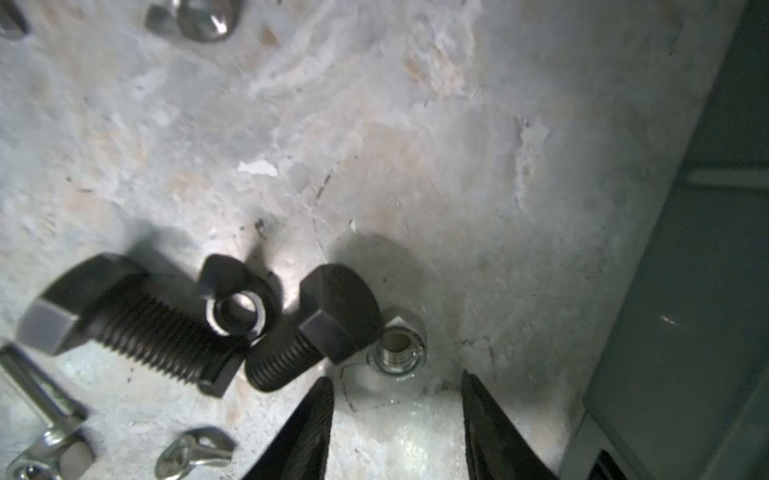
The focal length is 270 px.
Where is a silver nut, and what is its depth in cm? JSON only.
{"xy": [396, 355], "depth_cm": 9.3}
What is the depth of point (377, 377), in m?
0.097
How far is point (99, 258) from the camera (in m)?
0.071
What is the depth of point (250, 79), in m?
0.075
